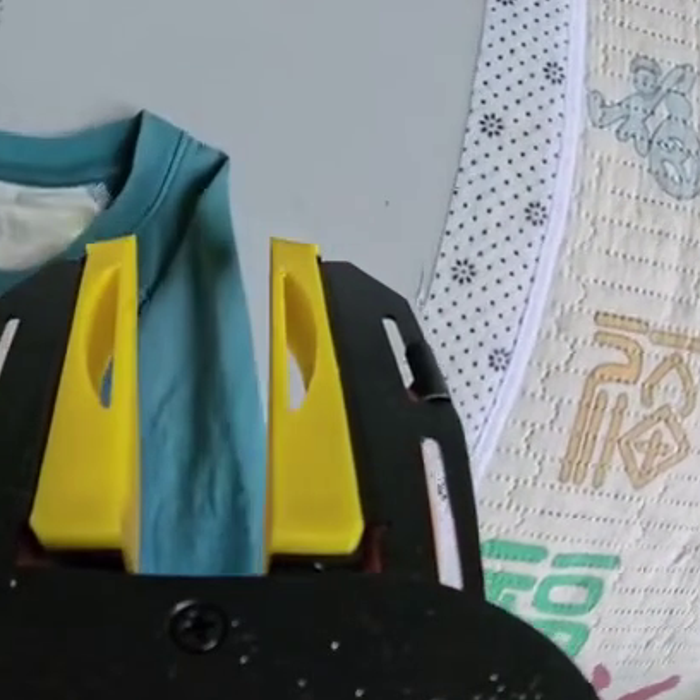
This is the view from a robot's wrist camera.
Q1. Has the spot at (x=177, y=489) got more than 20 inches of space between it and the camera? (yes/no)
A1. No.

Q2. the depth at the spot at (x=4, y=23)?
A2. Approximately 8 inches.

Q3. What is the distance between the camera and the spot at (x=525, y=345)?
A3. Approximately 10 inches.

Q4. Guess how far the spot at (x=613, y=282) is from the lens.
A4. Approximately 9 inches.

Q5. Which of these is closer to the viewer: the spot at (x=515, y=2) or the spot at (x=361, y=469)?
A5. The spot at (x=361, y=469).

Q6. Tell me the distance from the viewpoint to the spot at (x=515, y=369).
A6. Approximately 10 inches.

